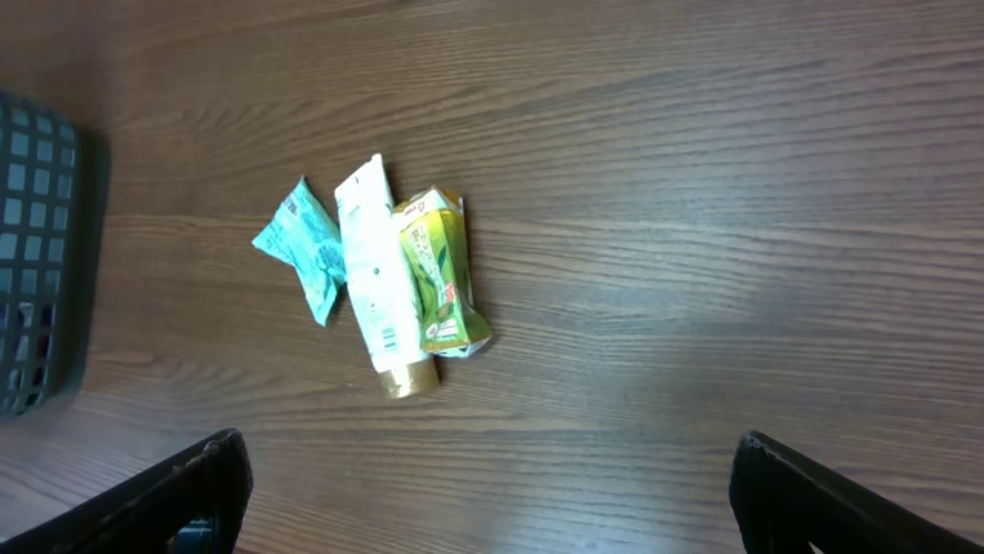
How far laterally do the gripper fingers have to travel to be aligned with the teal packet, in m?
Just about 0.182 meters left.
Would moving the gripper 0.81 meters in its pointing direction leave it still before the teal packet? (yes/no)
No.
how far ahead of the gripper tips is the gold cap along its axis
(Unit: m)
Still 0.264 meters.
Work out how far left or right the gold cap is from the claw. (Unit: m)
Just about 0.067 meters left.
